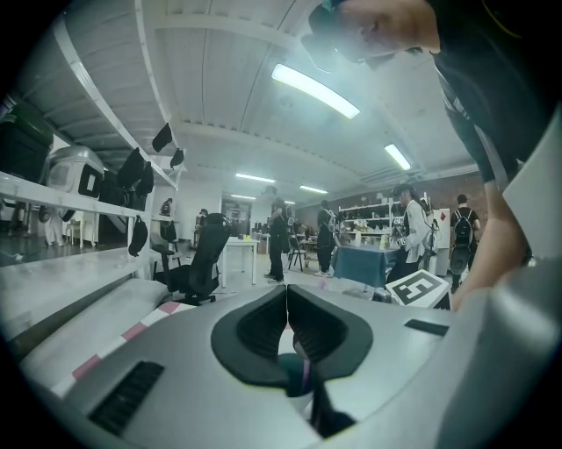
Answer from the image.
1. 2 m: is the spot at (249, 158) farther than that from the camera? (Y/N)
Y
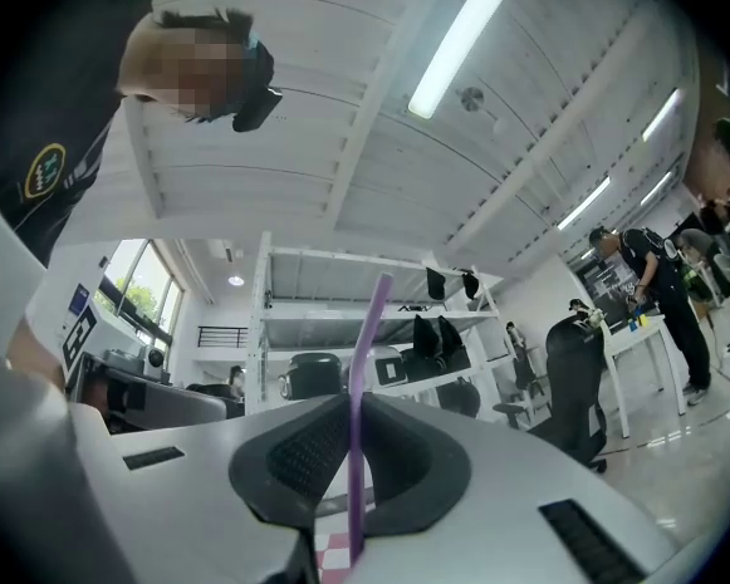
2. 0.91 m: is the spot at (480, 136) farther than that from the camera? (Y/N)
Y
